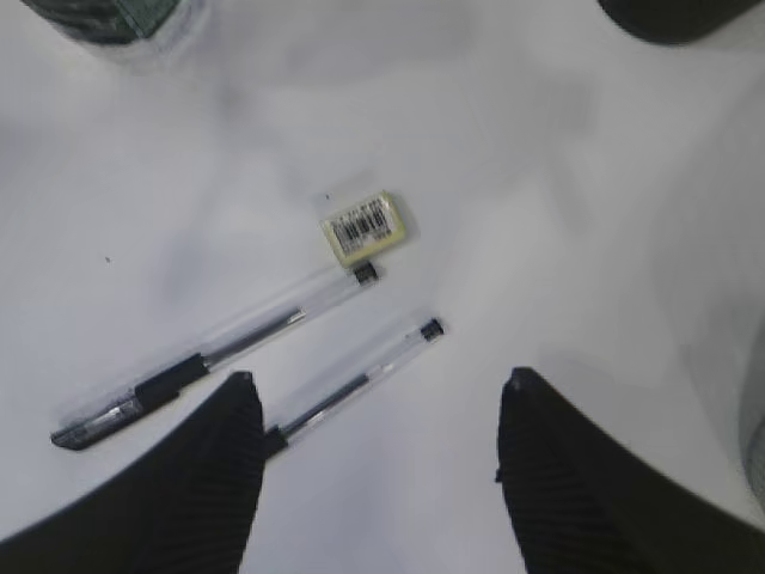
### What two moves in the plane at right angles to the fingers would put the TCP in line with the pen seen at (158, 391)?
Left 9.1 cm, then down 7.8 cm

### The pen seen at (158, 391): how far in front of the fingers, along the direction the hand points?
About 10.7 cm

